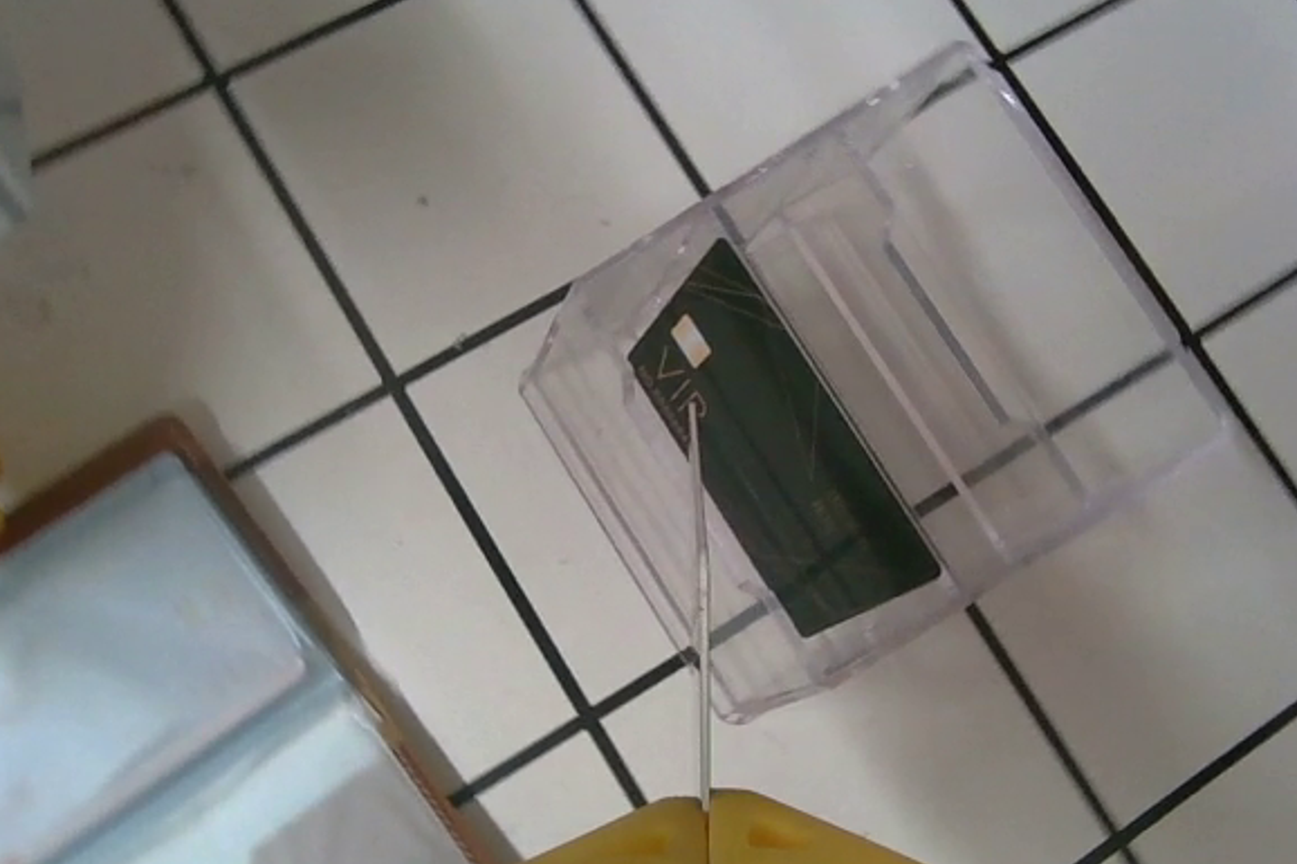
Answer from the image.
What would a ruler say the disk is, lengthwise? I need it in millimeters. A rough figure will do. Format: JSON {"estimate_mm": null}
At which pixel can you see a dark card, and how far away, in millimeters? Format: JSON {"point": [788, 474], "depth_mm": 197}
